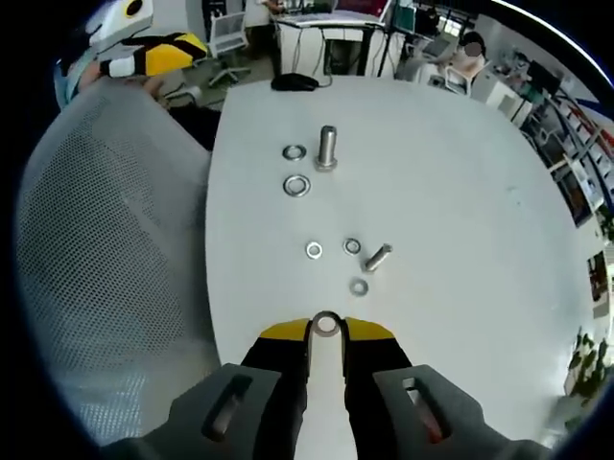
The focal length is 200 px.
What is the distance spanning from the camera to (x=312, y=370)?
0.552 feet

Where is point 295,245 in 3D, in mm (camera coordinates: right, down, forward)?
(-27, 18, 225)

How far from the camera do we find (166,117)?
7.62 inches

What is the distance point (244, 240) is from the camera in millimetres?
225

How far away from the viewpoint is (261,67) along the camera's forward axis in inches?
88.53

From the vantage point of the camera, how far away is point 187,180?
0.244 metres

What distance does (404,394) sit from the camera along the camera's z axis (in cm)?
4.3

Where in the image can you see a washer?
[327, 325]

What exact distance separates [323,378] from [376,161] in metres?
0.294

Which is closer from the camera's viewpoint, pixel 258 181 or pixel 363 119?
pixel 258 181

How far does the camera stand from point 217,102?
1.796m

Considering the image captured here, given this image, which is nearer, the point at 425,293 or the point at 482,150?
the point at 425,293

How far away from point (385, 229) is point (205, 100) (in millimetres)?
2683

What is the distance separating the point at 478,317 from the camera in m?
0.192

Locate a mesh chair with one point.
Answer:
(106, 249)

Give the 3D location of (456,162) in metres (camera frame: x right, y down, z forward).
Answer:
(0.264, -0.130, 0.315)

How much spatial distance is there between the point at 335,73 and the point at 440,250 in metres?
2.606

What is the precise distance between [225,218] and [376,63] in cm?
210.9

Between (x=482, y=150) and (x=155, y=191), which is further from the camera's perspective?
(x=482, y=150)
